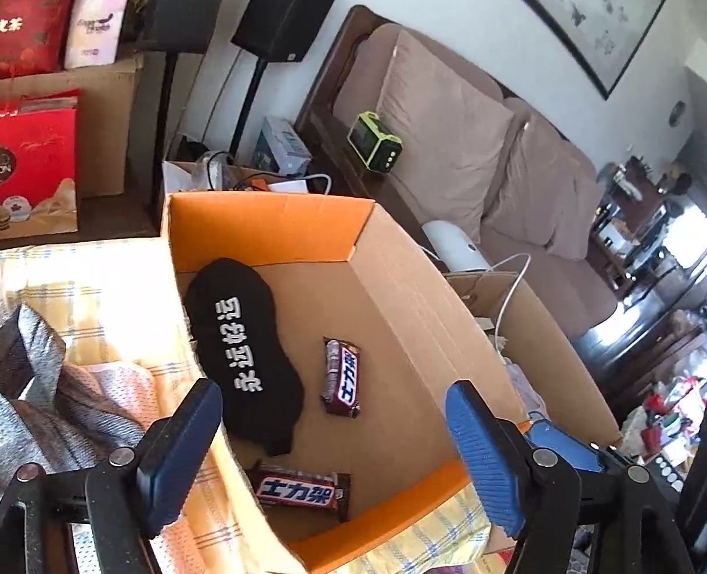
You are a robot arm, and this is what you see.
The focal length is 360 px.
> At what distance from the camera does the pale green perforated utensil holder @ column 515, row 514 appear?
No pale green perforated utensil holder in view
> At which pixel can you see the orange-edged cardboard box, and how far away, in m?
column 266, row 224, 0.351 m
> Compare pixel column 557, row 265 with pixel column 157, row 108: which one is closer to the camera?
Pixel column 157, row 108
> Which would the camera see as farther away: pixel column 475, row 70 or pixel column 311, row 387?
Pixel column 475, row 70
